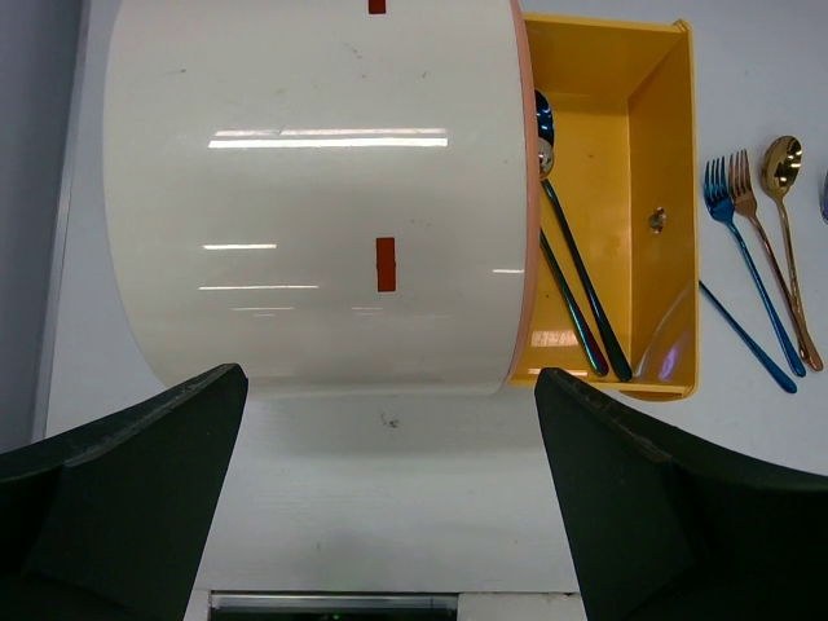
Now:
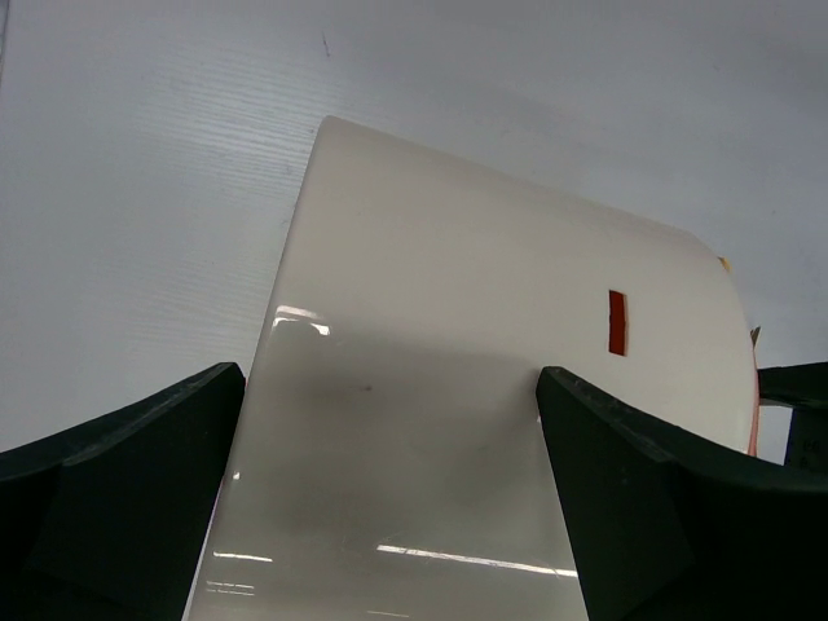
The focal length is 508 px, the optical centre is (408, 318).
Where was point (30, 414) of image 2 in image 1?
[111, 317]
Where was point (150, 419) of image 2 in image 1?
on the gripper
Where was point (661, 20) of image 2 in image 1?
out of view
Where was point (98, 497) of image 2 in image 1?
on the gripper
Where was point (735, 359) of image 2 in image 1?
moved
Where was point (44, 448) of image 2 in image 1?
on the gripper
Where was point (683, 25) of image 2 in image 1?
out of view
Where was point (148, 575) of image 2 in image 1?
on the gripper
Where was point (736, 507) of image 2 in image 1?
on the gripper
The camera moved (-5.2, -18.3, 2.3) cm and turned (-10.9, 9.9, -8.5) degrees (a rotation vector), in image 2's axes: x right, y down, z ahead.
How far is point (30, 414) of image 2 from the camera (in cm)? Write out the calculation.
In image 1: (111, 317)
Lens distortion: small
With the camera's turn undone = (111, 317) rotated by (10.9, -9.9, 8.5) degrees = (-21, 154)
Shift in y = 154 − 414 = -260 px
Pixels from centre = 154 − 318 = -164 px
Depth = (focal length × move down − pixels from centre × move ahead) ÷ shift = (508 × (-18.3) − (-164) × 2.3) ÷ (-260) = (-9296.4 − (-377.2)) ÷ (-260) = -8919.2 ÷ (-260) = 34.3 cm
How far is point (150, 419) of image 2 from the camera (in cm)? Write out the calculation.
In image 1: it moves with the camera, so can't triangulate
Depth ≈ 9.7 cm
